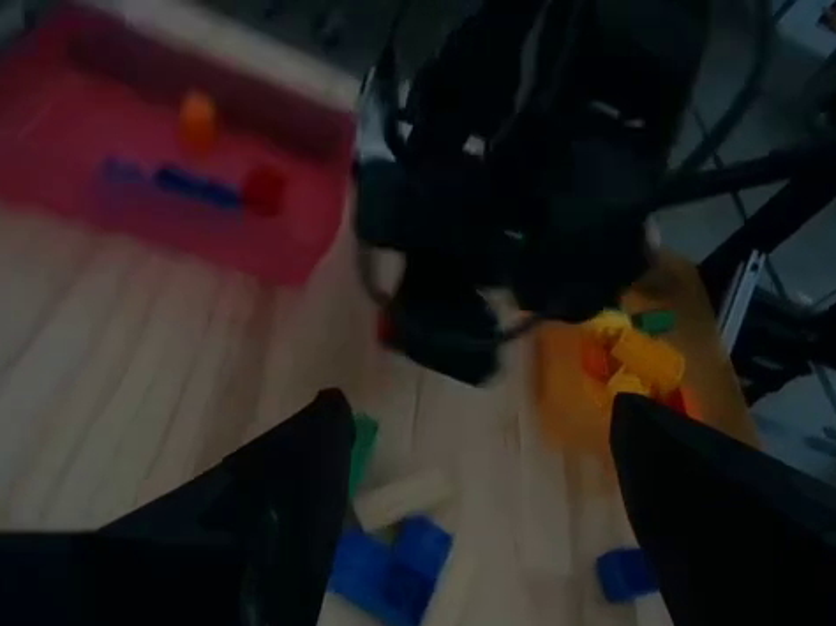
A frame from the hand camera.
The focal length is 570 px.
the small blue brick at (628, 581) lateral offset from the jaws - Right: 124 mm.
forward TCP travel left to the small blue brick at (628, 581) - 219 mm.
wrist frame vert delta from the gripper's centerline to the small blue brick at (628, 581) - Down: 253 mm.
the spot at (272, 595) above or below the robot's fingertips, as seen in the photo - Below.
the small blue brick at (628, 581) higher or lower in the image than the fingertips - Lower.
